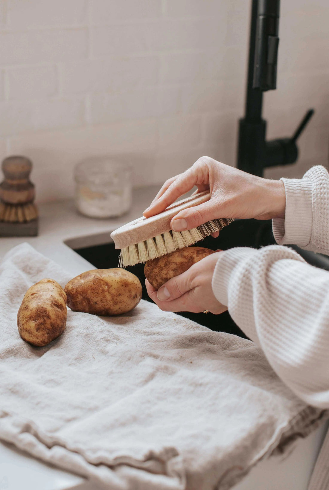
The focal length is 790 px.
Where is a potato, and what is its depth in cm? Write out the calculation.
Pixel: (104, 291)
Endpoints: (66, 293), (141, 289)
Span in pixels = √((141 - 66)² + (293 - 289)²) = 75 px
Physical span ≈ 10.1 cm
Depth = focal length × physical span / span in pixels = 790 × 10.1 / 75 = 106.4 cm
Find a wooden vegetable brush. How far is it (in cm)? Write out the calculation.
Pixel: (161, 233)
Endpoints: (115, 247), (231, 219)
Span in pixels = √((231 - 115)² + (247 - 219)²) = 119 px
Physical span ≈ 15.4 cm
Depth = focal length × physical span / span in pixels = 790 × 15.4 / 119 = 102.2 cm
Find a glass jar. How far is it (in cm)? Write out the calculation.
Pixel: (102, 187)
Endpoints: (89, 158), (115, 216)
Span in pixels = √((115 - 89)² + (216 - 158)²) = 64 px
Physical span ≈ 11.5 cm
Depth = focal length × physical span / span in pixels = 790 × 11.5 / 64 = 142.0 cm
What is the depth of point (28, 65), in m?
1.413
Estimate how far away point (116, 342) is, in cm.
100.2
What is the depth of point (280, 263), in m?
0.920
